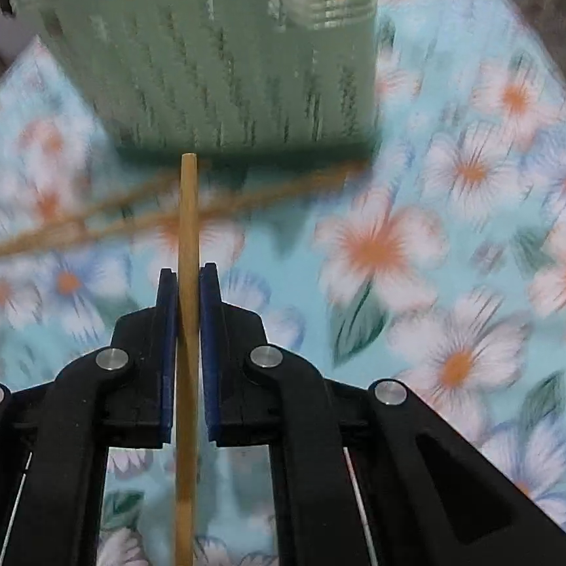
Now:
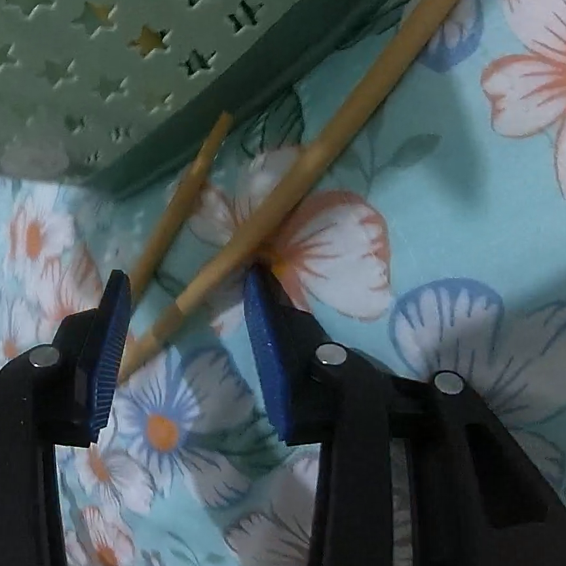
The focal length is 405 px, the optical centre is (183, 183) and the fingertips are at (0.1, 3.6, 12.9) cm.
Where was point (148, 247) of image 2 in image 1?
[130, 193]
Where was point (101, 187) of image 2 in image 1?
[118, 147]
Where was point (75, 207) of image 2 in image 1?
[94, 145]
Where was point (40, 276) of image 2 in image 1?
[44, 167]
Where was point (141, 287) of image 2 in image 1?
[108, 208]
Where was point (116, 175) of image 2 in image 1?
[136, 151]
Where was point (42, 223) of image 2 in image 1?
[65, 138]
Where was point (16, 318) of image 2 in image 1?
[2, 181]
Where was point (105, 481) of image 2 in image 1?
out of view
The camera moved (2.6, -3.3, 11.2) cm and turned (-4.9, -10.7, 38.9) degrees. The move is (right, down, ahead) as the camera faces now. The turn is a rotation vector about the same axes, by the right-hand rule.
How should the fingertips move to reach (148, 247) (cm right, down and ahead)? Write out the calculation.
Same point in image 1: (130, 193)
Lens distortion: small
Without the rotation = (130, 193) rotated by (4.9, 10.7, -38.9) degrees = (207, 167)
Shift in y = 167 - 247 = -80 px
Pixels from centre = 167 - 183 = -16 px
Depth = (focal length * move down - pixels from centre * move ahead) / shift = (405 * (-3.3) - (-16) * 11.2) / (-80) = (-1336.5 - (-179.2)) / (-80) = -1157.3 / (-80) = 14.5 cm
Right of the camera = (x - centre x) * depth / focal length = (148 - 183) * 14.5 / 405 = -1.3 cm
Down from the camera = (y - centre y) * depth / focal length = (247 - 183) * 14.5 / 405 = 2.3 cm
Offset = (right, down, depth) - fingertips = (-1.3, 2.3, 14.5) - (0.1, 3.6, 12.9) = (-1.4, -1.3, 1.6) cm
Between the fingers? no
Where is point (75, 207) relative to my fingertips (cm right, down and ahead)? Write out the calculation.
Same point in image 1: (94, 145)
Lens distortion: small
Without the rotation = (94, 145) rotated by (4.9, 10.7, -38.9) degrees = (150, 153)
Shift in x = 150 - 75 = 75 px
Pixels from centre = 150 - 183 = -33 px
Depth = (focal length * move right - pixels from centre * move ahead) / shift = (405 * 2.6 - (-33) * 11.2) / 75 = (1053 - (-369.6)) / 75 = 1422.6 / 75 = 19.0 cm
Right of the camera ≈ -5.2 cm
Down from the camera ≈ 1.2 cm
Offset = (right, down, depth) - fingertips = (-5.2, 1.2, 19.0) - (0.1, 3.6, 12.9) = (-5.3, -2.4, 6.1) cm
Between the fingers? no
